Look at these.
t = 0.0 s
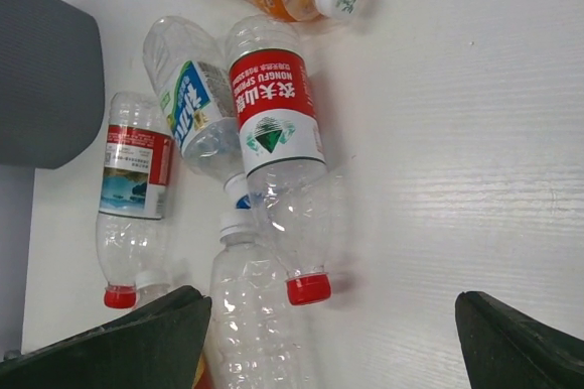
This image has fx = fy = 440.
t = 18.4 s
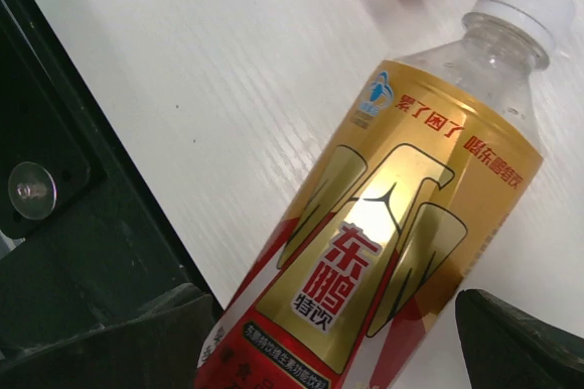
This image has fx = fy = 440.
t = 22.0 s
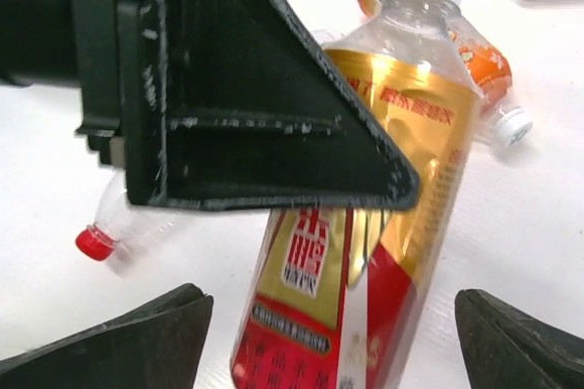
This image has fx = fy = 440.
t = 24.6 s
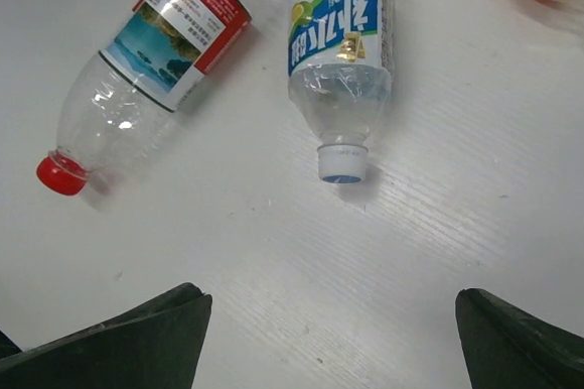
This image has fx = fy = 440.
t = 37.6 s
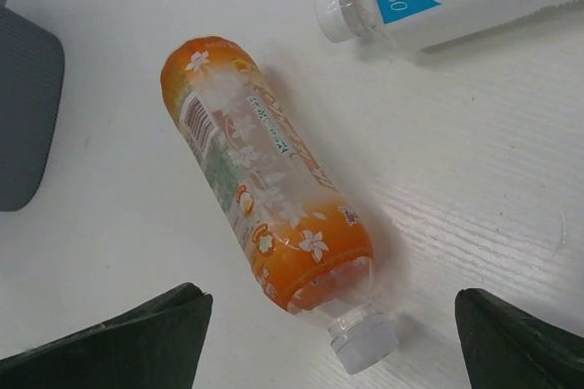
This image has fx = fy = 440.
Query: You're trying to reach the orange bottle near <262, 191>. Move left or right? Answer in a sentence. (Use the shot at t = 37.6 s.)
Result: With respect to the fingers, the orange bottle near <262, 191> is located on the left.
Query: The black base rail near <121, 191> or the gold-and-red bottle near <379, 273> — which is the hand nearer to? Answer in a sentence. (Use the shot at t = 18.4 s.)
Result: Looking at the black base rail near <121, 191> and the gold-and-red bottle near <379, 273>, the one closer to the robot's fingers is the gold-and-red bottle.
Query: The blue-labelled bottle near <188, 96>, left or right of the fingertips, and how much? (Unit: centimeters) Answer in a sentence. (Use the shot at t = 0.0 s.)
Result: The TCP must translate sideways to align with the blue-labelled bottle near <188, 96>, by 12.4 centimetres to the left.
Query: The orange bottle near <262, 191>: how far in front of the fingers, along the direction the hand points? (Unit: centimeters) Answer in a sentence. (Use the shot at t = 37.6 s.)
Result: Measured along the approach axis, the fingertips are short of the orange bottle near <262, 191> by 8.0 centimetres.
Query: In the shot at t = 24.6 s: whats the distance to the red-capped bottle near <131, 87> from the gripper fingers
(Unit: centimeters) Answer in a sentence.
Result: Measured from the fingertips, the red-capped bottle near <131, 87> is 23.2 centimetres away.
